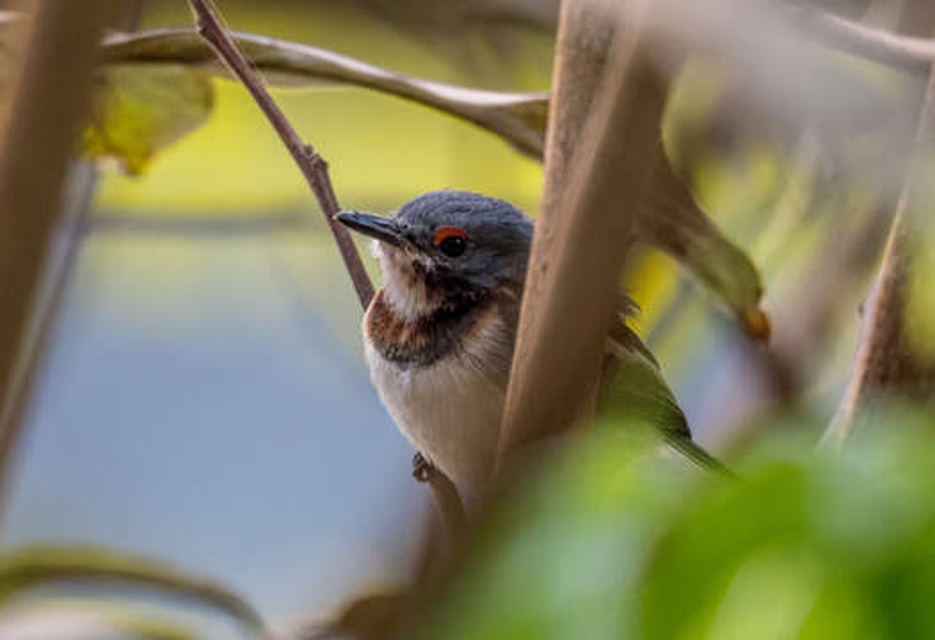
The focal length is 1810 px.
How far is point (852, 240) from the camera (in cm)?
34.3
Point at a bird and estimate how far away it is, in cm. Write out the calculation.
Pixel: (477, 333)
Edges: (338, 216), (722, 468)
Size in pixels = √((722 - 338)² + (468 - 216)²) = 459 px
Actual size ≈ 8.8 cm
Depth = focal length · actual size / size in pixels = 1810 · 8.8 / 459 = 34.7 cm
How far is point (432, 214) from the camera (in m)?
0.360
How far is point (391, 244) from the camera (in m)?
0.356
